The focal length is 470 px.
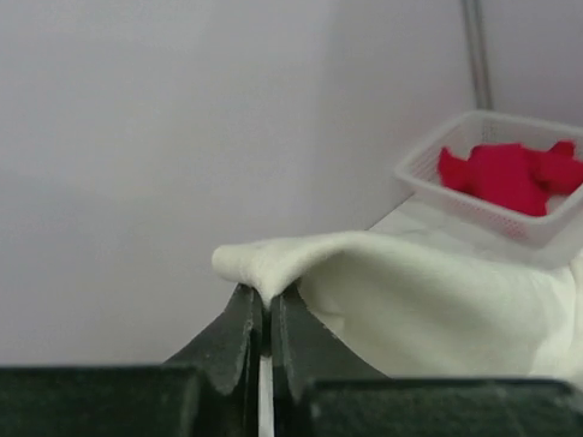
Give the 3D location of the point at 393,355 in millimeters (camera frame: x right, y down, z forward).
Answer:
(41, 55, 189)

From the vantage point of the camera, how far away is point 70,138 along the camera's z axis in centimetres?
65.5

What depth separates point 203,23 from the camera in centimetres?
69.5

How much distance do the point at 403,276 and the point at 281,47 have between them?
0.684 metres

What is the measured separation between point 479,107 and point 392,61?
0.295 metres

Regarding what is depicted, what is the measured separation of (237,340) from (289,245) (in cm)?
6.4

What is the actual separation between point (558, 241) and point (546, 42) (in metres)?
0.370

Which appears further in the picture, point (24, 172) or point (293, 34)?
point (293, 34)

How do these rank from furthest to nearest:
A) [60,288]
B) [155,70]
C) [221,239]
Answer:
[221,239] → [60,288] → [155,70]

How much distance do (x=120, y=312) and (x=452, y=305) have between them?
2.391 feet

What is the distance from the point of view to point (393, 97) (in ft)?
3.132

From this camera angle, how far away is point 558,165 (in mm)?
886

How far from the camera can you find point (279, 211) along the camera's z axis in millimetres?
908

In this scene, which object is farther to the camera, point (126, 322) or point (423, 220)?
point (423, 220)

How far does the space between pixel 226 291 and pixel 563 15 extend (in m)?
0.782

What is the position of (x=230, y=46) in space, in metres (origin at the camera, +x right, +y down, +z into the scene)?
(-0.096, -0.270, 0.731)

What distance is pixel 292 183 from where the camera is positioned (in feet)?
2.948

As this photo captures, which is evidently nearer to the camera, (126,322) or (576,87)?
(126,322)

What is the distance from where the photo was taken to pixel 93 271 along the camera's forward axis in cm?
74.9

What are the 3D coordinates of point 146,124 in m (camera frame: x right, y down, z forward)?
(-0.221, -0.143, 0.706)

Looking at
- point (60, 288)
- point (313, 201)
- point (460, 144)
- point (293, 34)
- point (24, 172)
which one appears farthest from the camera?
point (460, 144)

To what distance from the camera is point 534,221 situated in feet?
2.644

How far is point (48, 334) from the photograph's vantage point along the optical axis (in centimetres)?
74.7
